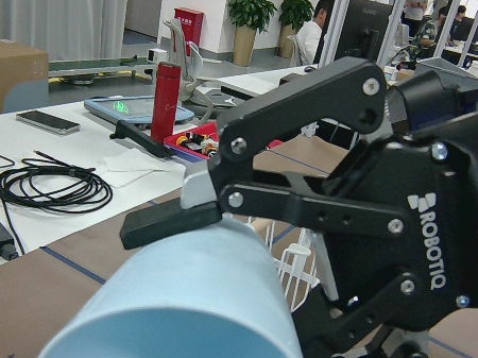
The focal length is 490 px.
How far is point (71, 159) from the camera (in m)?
1.189
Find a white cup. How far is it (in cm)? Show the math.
Location: (215, 300)
Endpoints: (57, 334), (295, 334)
Apparent size = 295 - 57 = 238 px
Actual size ~ 6.9 cm
Depth = focal length * actual size / apparent size = 490 * 6.9 / 238 = 14.2 cm
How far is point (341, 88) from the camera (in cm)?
16.4
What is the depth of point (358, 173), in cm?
17.7
